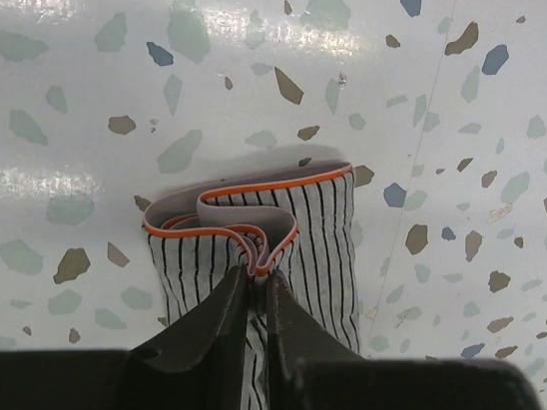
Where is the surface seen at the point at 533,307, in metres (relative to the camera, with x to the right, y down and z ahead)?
(0.183, 0.072, 0.266)

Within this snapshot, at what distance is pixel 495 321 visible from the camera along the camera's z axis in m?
0.261

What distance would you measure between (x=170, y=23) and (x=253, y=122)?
1.97 inches

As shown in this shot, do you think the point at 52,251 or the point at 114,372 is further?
the point at 52,251

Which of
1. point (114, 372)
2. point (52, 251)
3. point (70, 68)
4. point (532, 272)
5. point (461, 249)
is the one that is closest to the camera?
point (114, 372)

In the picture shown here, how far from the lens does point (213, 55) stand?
0.515 ft

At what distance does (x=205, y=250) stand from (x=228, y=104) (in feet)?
0.204

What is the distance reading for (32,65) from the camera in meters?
0.143

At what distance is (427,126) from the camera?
19.3 cm

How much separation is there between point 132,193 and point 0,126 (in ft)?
0.175

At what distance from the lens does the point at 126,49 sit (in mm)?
149

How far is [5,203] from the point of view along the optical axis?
0.158 m

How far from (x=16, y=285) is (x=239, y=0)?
0.154 metres

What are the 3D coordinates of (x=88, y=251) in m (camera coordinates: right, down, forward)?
(-0.083, 0.021, 0.174)

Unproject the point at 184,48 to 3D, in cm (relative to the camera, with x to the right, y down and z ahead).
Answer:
(-3.5, -6.1, 15.4)

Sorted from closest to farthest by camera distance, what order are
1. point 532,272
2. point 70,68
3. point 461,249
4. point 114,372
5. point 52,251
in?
point 114,372 → point 70,68 → point 52,251 → point 461,249 → point 532,272

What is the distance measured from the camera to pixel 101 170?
16.2cm

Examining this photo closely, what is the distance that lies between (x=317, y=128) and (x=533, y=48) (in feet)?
0.387

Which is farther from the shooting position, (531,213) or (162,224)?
(531,213)

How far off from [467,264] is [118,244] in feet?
0.653

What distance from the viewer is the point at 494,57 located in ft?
0.618

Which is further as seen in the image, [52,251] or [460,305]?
[460,305]

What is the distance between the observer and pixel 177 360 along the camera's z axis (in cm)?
6.9
